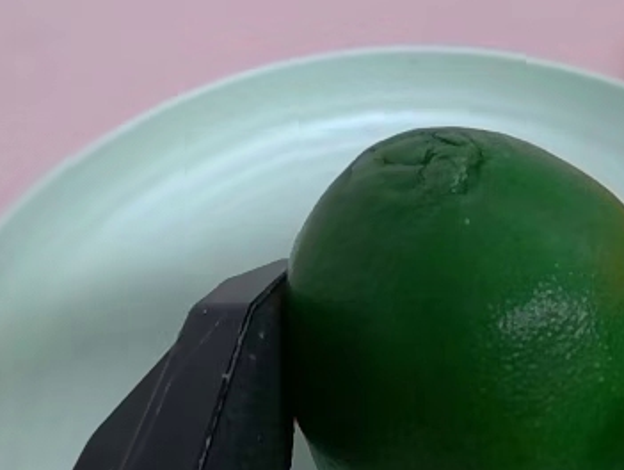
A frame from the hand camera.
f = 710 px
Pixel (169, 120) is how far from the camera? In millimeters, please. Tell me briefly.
Pixel (169, 120) lies at roughly 189 millimeters from the camera.
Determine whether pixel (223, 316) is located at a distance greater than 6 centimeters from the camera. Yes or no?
yes
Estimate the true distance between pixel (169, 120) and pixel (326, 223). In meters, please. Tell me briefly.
The segment joining pixel (169, 120) and pixel (326, 223) has a length of 0.108 meters.
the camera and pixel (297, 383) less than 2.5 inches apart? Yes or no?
no
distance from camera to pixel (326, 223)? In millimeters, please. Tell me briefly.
Relative to the camera, pixel (326, 223) sits at a depth of 92 millimeters.
